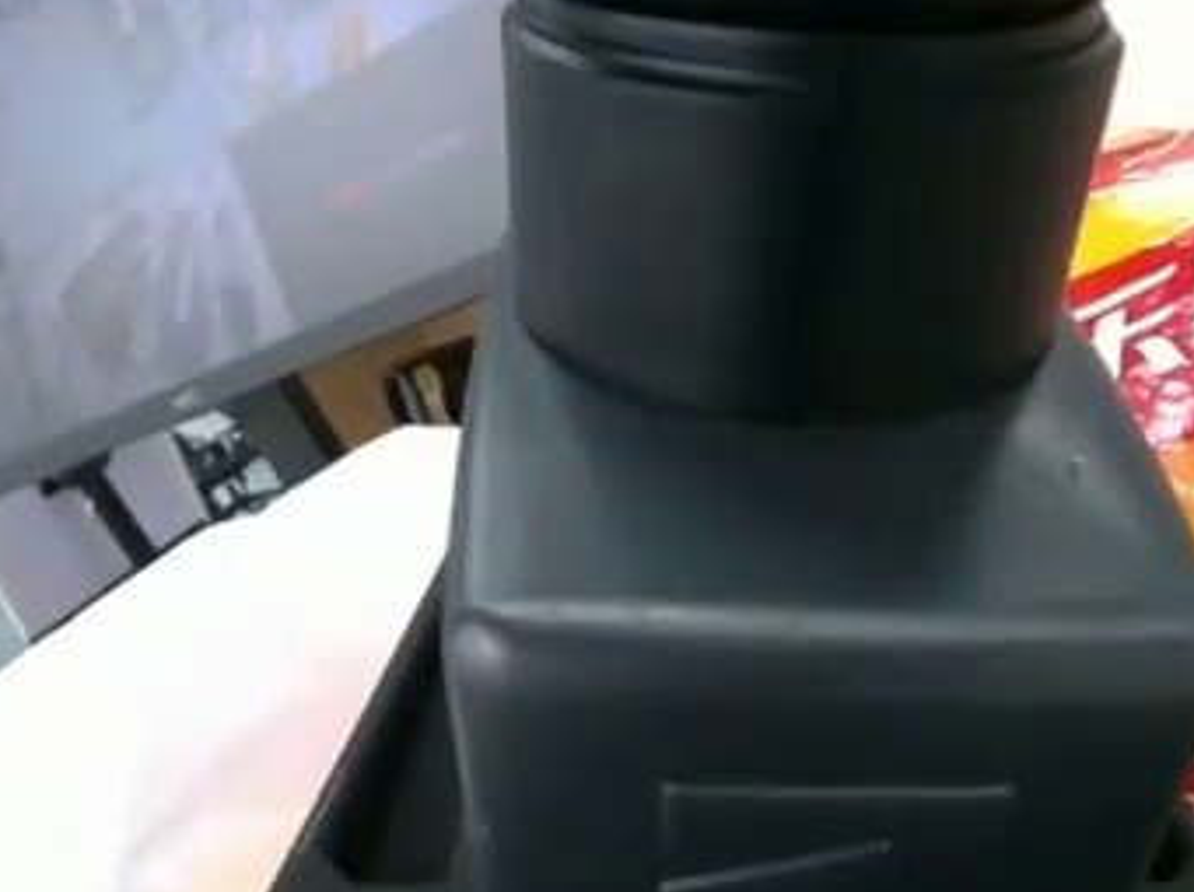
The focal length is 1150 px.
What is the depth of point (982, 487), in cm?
6.2
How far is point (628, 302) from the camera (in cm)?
6.4
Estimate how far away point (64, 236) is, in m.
0.55
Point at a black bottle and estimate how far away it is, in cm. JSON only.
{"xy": [838, 652], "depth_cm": 5.5}
